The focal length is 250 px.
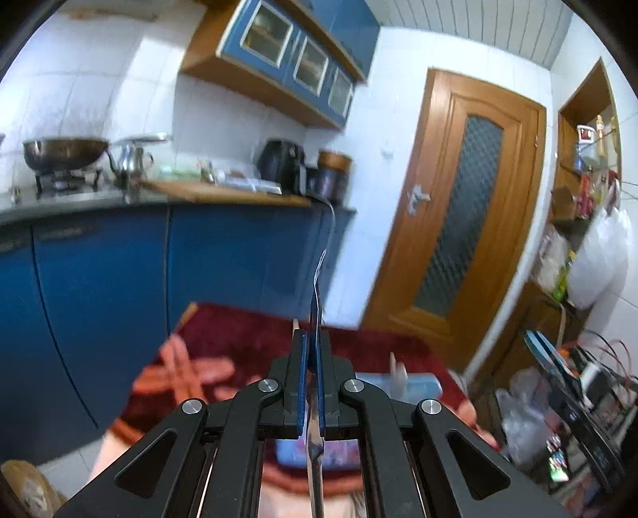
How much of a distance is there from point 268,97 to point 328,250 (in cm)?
97.2

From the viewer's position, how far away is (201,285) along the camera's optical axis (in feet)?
2.448

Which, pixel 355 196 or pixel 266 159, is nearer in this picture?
pixel 266 159

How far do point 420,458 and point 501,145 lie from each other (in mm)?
1654

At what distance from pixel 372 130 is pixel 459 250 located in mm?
946

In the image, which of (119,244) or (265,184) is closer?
(119,244)

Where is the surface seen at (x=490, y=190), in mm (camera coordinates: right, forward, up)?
(1036, 1112, 481)

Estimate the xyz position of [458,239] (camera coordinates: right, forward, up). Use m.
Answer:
(0.850, 1.264, 0.195)

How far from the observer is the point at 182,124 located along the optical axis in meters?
0.862

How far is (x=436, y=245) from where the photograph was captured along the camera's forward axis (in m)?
1.325

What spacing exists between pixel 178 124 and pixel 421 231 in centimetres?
140.1

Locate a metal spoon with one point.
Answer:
[318,279]

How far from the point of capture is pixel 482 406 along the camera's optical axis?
0.531 m

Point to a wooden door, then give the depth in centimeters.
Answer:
[459, 219], 123.6 centimeters

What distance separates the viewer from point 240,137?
46.31 inches

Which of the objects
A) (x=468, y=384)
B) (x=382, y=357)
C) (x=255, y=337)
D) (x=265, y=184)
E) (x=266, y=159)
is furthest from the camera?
(x=468, y=384)

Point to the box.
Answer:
[415,389]

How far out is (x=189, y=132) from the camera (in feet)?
2.995

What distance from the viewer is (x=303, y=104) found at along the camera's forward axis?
1.086 meters

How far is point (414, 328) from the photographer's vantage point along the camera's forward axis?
4.842 feet
